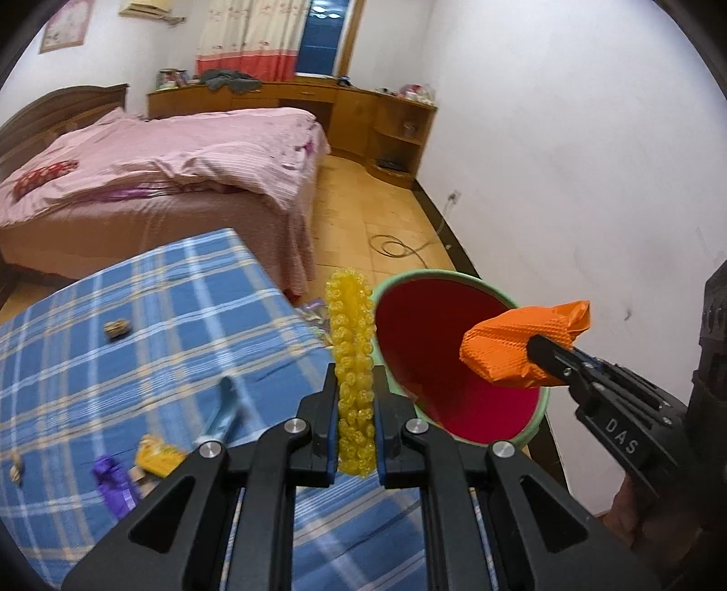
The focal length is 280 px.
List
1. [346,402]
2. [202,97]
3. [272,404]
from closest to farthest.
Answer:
[346,402] → [272,404] → [202,97]

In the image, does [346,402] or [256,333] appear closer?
[346,402]

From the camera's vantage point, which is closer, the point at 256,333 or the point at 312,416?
the point at 312,416

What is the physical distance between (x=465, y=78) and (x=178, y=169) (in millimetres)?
1827

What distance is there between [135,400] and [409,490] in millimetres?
245

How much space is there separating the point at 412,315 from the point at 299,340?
17.6 centimetres

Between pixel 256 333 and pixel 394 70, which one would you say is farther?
pixel 394 70

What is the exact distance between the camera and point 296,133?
46.49 inches

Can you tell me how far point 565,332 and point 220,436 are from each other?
0.828 feet

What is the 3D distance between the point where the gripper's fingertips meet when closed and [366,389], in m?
0.035

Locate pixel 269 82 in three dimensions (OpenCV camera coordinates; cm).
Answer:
(-94.3, -227.6, 213.5)

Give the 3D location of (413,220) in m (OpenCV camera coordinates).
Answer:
(0.376, -0.564, 1.877)

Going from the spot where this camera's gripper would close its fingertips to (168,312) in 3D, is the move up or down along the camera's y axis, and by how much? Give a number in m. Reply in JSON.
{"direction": "up", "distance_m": 0.022}

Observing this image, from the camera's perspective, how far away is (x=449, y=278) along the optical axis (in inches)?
14.20

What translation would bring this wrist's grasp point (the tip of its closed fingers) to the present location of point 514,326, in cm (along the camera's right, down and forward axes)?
(10.1, -1.8, 3.1)

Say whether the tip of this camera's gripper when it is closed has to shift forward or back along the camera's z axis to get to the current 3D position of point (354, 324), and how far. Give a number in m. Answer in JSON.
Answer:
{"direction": "back", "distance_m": 0.025}

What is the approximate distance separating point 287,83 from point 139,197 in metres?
2.459

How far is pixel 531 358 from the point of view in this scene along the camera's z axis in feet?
0.466

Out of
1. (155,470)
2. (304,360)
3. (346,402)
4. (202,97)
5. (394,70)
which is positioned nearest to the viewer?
(346,402)

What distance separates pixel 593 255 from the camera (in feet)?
2.059

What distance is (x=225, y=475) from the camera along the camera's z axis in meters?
0.057

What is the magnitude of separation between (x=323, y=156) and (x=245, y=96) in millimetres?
1387

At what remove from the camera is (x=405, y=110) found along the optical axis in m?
2.089

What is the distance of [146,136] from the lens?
3.482 feet

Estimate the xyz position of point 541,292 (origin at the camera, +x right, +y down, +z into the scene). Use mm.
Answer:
(659, -31, 859)

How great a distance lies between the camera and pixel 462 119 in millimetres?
1441

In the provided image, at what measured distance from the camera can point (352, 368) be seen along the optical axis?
0.321ft
